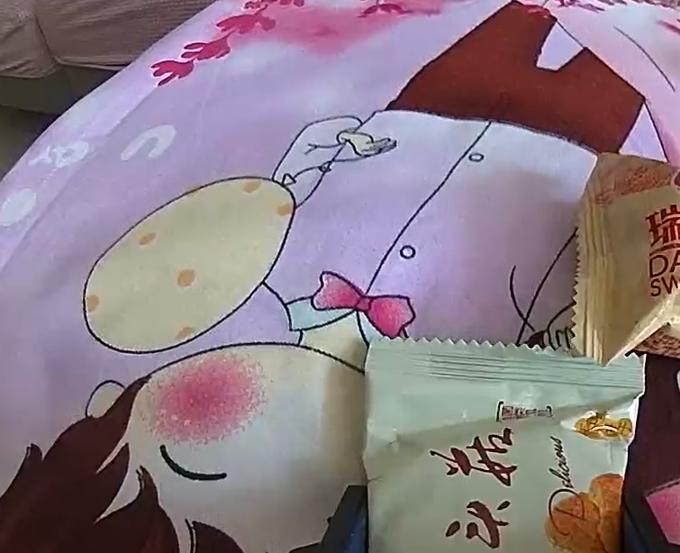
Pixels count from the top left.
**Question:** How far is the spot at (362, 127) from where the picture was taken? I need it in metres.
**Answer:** 0.183 metres

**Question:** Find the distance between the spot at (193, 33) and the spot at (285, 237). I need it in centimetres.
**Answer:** 15.5 centimetres

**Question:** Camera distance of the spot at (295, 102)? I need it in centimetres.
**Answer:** 19.9 centimetres

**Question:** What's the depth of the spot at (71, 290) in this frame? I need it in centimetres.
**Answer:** 16.5 centimetres

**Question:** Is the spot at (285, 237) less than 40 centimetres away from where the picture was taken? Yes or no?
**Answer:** yes

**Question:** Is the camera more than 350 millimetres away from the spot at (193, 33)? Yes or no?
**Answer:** no

